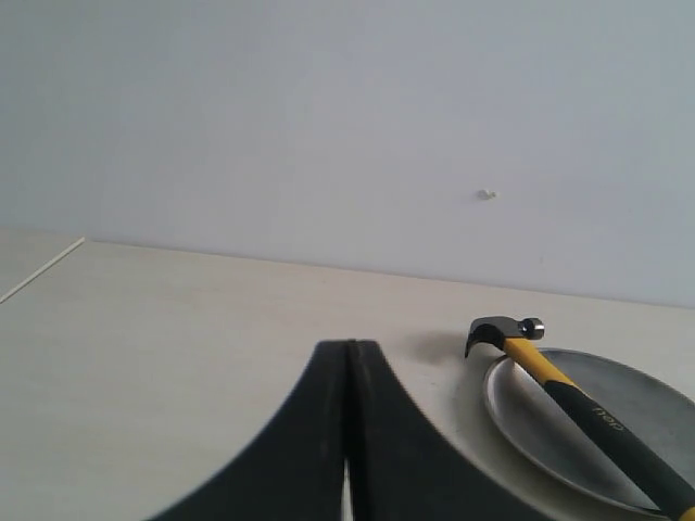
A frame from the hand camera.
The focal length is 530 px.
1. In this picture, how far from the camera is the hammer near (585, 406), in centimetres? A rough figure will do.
Roughly 43 centimetres from the viewpoint.
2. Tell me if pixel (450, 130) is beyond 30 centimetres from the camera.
Yes.
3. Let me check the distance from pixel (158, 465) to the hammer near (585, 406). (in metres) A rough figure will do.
Looks like 0.33 metres.
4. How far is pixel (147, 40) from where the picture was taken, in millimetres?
642 millimetres.
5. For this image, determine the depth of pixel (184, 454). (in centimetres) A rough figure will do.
Estimated at 39 centimetres.
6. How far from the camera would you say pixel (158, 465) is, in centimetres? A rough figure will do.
Around 38 centimetres.
